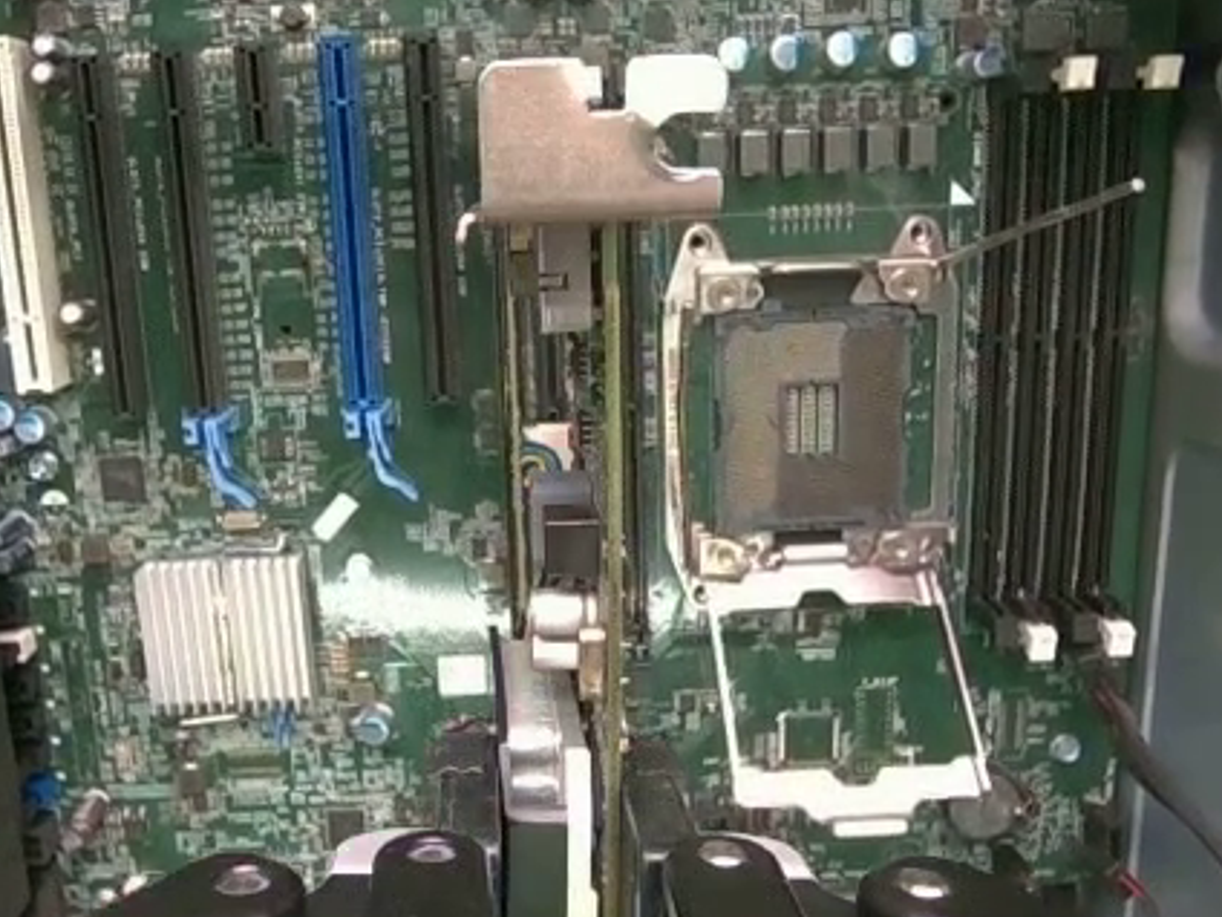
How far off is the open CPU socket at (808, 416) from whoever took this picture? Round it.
It's 30 cm away.
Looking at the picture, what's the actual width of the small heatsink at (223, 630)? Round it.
Close to 5 cm.
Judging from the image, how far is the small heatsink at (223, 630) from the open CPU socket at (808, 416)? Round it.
About 17 cm, straight-line.
